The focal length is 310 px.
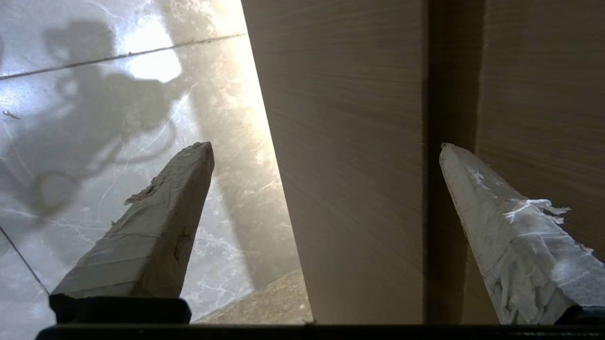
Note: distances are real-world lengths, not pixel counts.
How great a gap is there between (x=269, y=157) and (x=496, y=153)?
0.554 meters

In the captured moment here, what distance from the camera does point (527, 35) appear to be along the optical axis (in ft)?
0.371

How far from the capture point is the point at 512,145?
132mm

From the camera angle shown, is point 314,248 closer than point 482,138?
No

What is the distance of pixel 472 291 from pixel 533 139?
4.22 inches

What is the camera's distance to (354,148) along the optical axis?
245 mm

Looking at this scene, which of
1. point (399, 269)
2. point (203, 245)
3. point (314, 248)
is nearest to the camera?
point (399, 269)

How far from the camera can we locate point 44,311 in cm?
55.8

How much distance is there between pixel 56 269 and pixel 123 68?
0.373 metres

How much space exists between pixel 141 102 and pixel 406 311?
0.509m

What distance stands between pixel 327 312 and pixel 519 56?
44.9cm

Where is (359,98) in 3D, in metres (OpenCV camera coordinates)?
(0.041, -0.052, 0.216)

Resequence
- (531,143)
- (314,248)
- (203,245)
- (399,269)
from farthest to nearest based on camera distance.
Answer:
(203,245) → (314,248) → (399,269) → (531,143)

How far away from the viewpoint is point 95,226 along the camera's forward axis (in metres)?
0.551

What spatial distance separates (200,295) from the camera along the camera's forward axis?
69.3 centimetres

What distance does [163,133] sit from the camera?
557 millimetres

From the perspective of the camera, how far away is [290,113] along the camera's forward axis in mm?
334

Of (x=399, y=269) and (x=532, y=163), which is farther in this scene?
(x=399, y=269)

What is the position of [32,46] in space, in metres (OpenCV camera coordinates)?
(-0.385, -0.180, 0.443)

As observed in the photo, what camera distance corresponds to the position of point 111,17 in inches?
18.64

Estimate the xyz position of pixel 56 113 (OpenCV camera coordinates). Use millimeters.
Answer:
(-379, -91, 479)

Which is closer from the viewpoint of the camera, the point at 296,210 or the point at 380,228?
the point at 380,228

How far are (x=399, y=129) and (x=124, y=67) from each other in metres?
0.487
